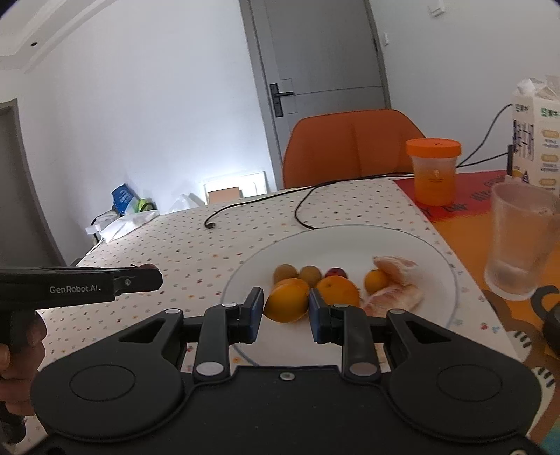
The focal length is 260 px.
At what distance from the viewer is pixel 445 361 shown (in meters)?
0.053

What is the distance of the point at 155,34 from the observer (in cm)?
133.2

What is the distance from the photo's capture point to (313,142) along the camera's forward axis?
75.8 cm

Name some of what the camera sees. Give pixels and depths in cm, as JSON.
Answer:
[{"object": "plate", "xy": [350, 242], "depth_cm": 29.5}]

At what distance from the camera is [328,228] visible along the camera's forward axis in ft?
1.015

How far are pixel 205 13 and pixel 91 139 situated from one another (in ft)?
4.547

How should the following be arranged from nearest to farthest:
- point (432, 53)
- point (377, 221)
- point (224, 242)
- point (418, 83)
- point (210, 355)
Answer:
1. point (210, 355)
2. point (377, 221)
3. point (224, 242)
4. point (432, 53)
5. point (418, 83)

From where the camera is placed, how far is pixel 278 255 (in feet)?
0.954

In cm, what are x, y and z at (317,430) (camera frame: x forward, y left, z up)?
(3.8, -0.5, -3.7)

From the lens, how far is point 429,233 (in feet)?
1.012

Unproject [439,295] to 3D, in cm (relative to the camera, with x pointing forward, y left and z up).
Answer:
(18.3, -12.4, -5.2)

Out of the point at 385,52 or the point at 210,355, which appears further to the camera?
the point at 385,52

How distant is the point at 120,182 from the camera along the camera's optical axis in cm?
184.3

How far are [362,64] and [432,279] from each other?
1.749 meters

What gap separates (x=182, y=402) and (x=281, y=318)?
0.083m

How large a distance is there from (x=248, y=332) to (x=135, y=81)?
2153 millimetres

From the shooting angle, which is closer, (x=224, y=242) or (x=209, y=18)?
(x=224, y=242)

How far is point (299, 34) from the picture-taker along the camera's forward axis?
4.511ft
